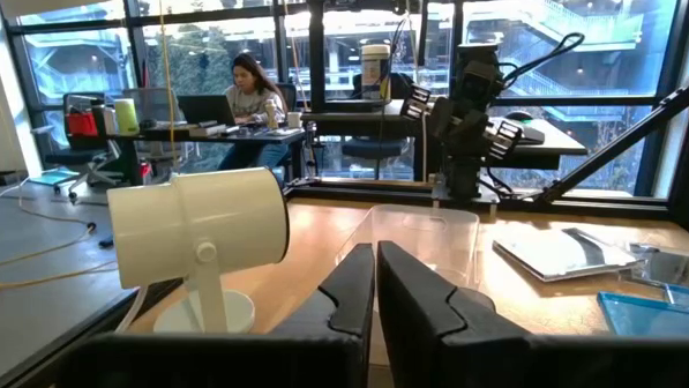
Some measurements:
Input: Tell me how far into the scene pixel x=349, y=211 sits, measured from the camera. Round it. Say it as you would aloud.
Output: Seventy-three centimetres.
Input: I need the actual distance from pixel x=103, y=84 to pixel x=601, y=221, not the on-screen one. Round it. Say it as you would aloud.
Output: Four hundred thirty-six centimetres.
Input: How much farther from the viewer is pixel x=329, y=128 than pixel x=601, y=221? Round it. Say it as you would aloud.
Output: Forty-eight centimetres.
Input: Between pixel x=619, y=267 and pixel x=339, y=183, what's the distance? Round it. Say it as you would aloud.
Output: Fifty-four centimetres.
